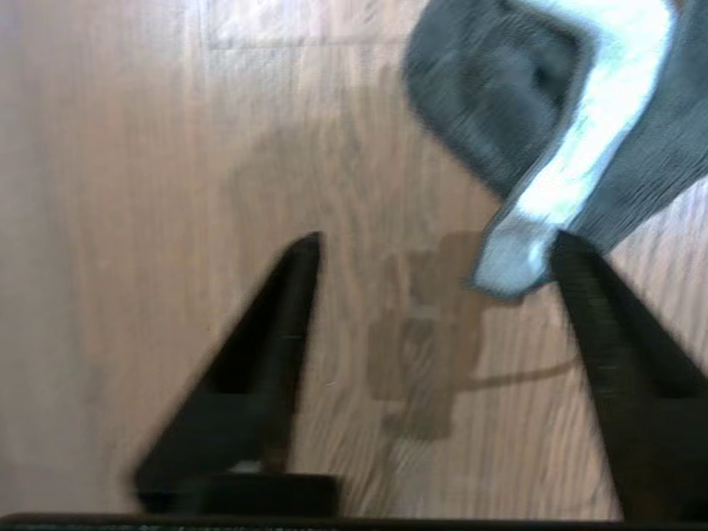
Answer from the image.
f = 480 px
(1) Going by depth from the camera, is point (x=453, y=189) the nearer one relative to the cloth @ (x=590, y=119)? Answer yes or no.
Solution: no
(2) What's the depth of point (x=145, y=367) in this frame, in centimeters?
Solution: 33.5 cm
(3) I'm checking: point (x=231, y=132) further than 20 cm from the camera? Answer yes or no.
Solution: yes
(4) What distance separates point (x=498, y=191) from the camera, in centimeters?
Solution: 23.6 cm
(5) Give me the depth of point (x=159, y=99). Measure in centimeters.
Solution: 28.5 cm
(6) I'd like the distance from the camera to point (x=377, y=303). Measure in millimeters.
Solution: 277 mm
